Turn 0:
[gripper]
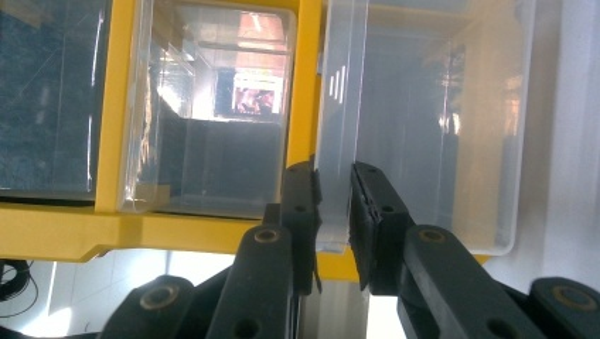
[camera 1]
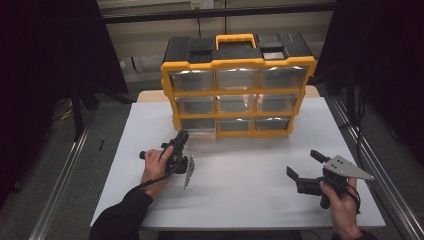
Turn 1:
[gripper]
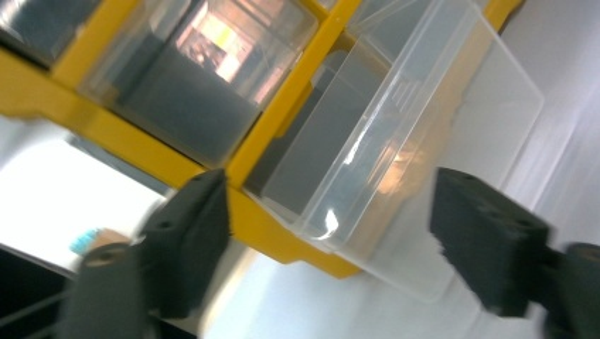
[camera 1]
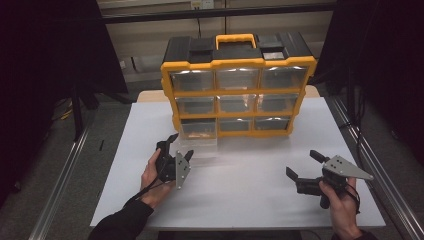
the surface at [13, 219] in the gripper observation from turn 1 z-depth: 234.5 cm.
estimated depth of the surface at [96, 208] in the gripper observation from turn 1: 246.5 cm.
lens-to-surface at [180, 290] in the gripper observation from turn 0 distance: 6.0 cm.
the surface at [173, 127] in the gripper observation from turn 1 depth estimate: 17.1 cm.
